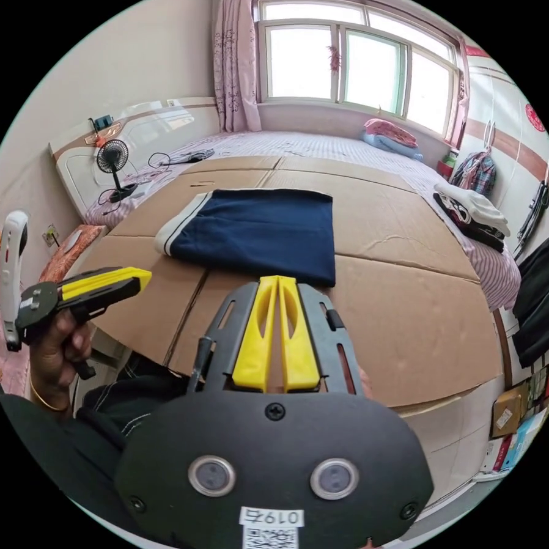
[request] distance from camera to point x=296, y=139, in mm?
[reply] Roughly 1630 mm.
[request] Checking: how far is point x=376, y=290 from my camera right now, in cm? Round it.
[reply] Roughly 31 cm.
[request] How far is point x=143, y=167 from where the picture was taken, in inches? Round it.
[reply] Roughly 44 in.
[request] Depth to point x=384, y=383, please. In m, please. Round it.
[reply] Roughly 0.20 m.
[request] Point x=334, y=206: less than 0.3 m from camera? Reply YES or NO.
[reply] NO.
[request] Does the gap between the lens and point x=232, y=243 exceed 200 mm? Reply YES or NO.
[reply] YES.
